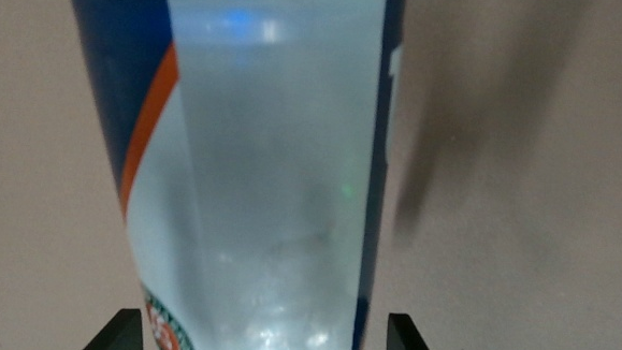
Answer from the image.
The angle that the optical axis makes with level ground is 60°.
